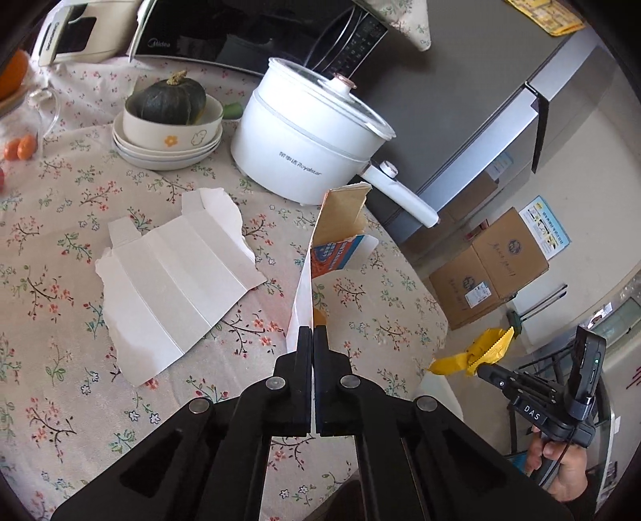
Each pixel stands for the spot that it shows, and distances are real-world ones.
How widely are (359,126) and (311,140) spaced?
0.208 feet

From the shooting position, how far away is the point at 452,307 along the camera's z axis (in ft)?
3.614

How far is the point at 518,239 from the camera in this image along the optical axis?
81.6 centimetres

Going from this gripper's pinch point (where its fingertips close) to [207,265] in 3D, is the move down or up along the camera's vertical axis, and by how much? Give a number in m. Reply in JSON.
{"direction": "up", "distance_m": 0.039}

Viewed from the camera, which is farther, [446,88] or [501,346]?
[446,88]

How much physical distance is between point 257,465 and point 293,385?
0.036m

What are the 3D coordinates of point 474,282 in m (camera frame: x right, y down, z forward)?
(0.777, 0.058, 0.998)

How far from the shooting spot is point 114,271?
0.173 metres

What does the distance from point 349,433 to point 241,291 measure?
0.198 meters

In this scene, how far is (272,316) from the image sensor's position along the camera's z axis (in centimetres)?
24.8

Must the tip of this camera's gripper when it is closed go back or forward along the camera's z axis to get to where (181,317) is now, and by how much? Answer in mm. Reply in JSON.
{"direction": "forward", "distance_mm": 63}

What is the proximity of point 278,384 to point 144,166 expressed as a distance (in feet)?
1.036

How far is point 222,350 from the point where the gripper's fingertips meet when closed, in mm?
113

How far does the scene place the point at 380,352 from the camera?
0.299m

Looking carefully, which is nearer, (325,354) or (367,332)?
(325,354)

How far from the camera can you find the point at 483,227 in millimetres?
1078

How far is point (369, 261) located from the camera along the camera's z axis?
402 mm

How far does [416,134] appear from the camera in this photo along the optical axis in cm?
51.3

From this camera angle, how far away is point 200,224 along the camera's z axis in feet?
0.831

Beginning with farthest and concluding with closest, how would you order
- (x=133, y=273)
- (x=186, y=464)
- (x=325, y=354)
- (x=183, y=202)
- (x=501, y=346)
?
(x=183, y=202)
(x=501, y=346)
(x=133, y=273)
(x=325, y=354)
(x=186, y=464)

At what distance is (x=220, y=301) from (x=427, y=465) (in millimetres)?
215

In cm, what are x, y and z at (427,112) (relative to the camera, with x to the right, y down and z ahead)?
(28.7, -39.7, 47.6)

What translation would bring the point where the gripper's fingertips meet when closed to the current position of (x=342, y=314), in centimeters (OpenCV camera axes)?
(3.6, 2.0, 17.2)

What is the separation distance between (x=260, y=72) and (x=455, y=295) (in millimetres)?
1210

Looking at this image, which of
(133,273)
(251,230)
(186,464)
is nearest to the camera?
(186,464)

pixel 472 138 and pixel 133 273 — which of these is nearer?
pixel 133 273

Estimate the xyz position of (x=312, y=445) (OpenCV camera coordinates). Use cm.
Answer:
(-0.1, 16.3, 18.6)
